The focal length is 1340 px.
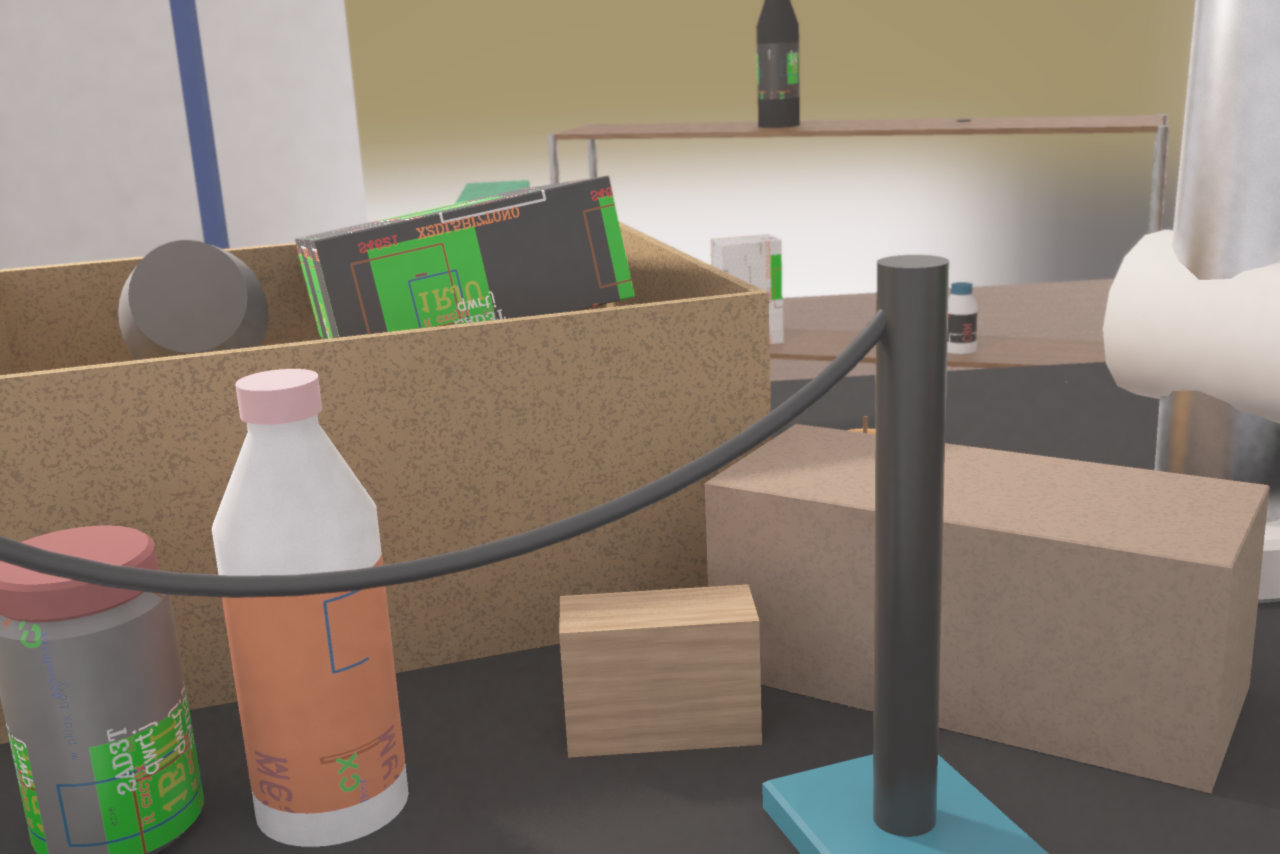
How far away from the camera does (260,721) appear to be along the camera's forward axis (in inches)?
20.34

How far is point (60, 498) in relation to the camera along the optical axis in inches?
23.39

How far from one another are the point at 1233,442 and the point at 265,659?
49.0cm

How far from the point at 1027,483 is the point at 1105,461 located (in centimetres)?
34.2

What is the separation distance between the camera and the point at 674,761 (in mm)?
575

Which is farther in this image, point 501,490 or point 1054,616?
point 501,490

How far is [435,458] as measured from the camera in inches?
25.21

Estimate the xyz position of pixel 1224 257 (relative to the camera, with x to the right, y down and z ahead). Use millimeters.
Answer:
(291, -85, 670)

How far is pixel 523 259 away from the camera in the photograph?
2.230ft

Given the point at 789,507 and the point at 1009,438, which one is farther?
the point at 1009,438

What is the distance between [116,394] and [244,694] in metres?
0.157

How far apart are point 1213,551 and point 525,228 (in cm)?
35.4

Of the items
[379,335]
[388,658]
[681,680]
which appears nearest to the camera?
[388,658]

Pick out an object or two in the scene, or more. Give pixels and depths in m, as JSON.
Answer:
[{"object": "bottle", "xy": [310, 643], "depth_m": 0.503}, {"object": "jar", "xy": [96, 703], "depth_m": 0.495}]

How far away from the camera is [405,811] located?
54.9 centimetres

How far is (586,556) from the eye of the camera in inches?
26.70

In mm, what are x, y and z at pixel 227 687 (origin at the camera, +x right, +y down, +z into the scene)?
(-197, 124, 641)

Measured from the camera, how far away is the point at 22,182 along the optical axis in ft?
13.185
